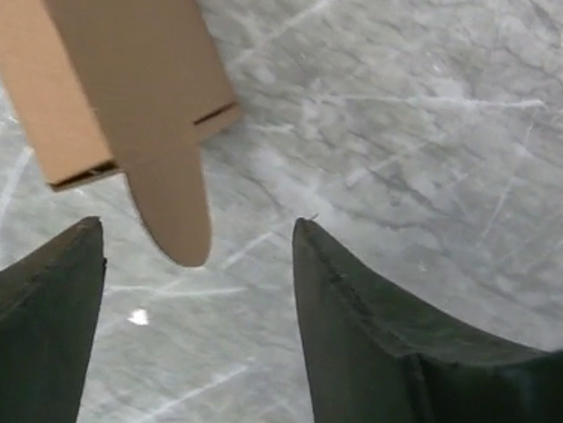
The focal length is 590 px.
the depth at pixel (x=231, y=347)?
approximately 29.1 cm
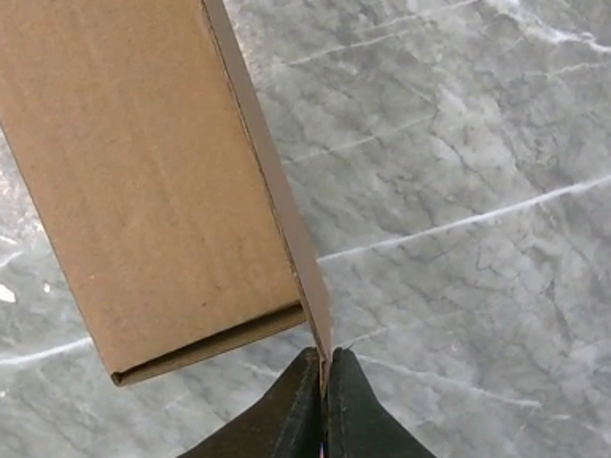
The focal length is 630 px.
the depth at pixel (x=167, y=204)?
approximately 13.9 cm
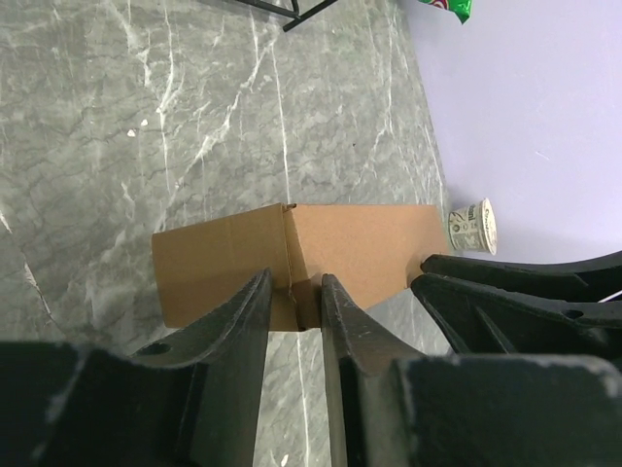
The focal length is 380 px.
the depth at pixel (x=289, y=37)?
approximately 32.3 cm
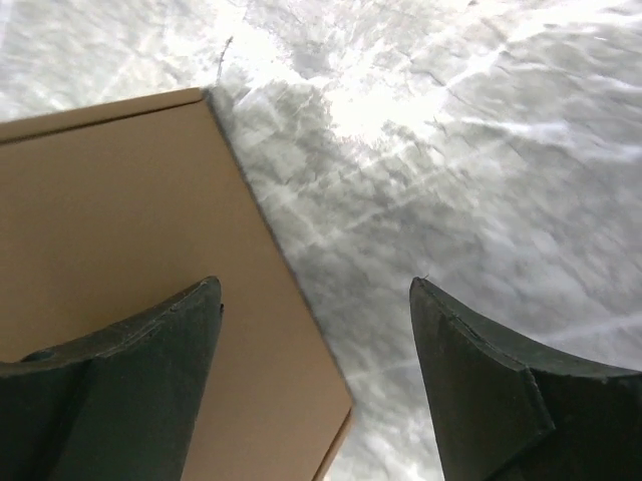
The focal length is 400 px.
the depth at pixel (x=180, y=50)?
approximately 17.2 cm
